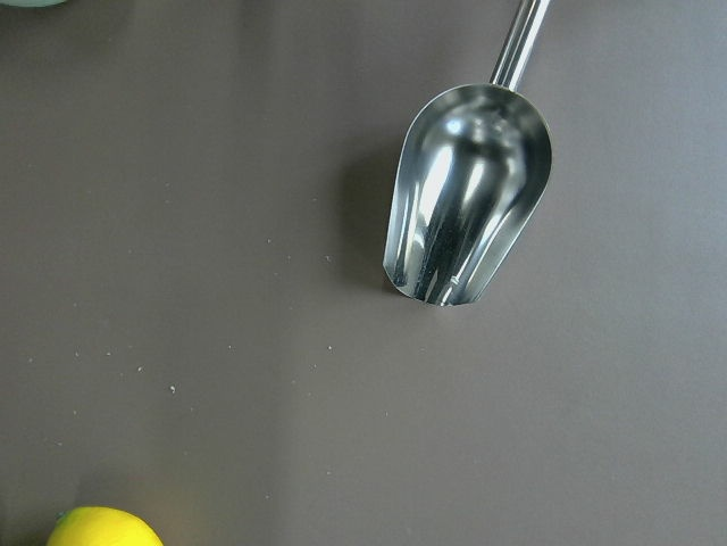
[INFO] camera depth of the surface at x=364, y=383: 37.4 centimeters
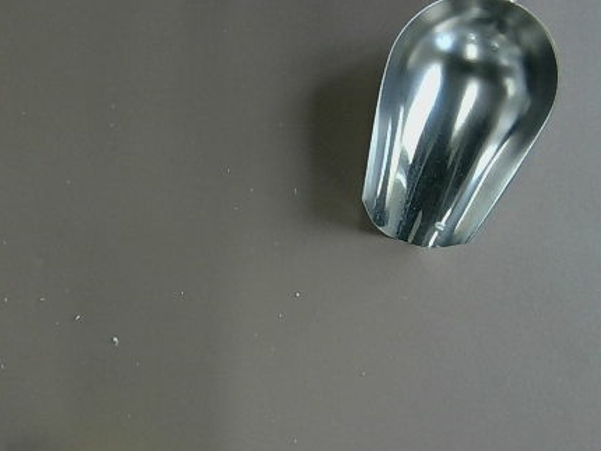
[INFO] camera depth of the surface at x=161, y=434: 39.5 centimeters
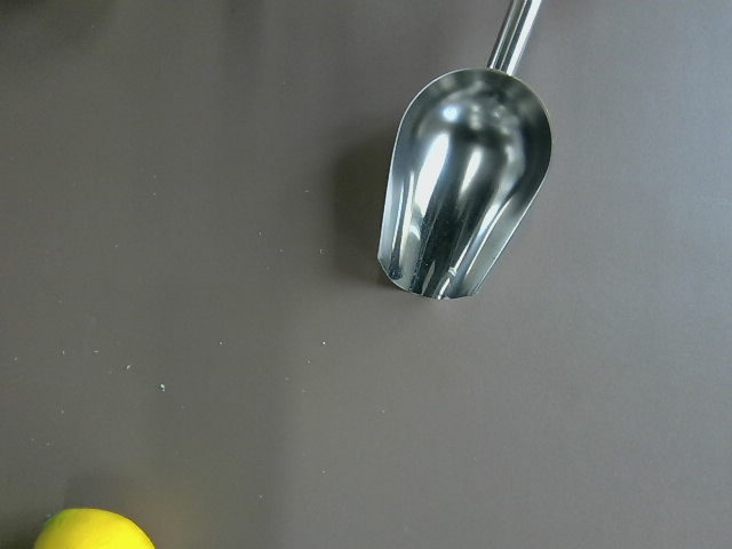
[INFO] camera depth of the surface at x=296, y=288: 36.7 centimeters
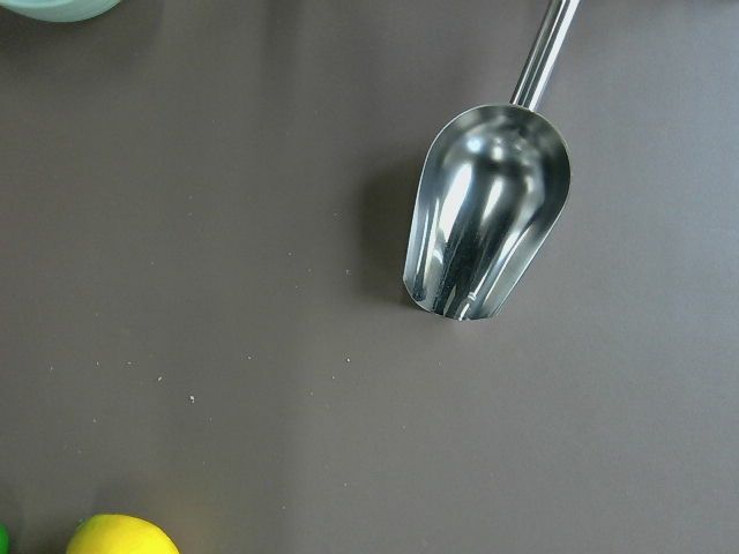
[INFO] camera depth of the surface at x=367, y=206: 39.3 centimeters
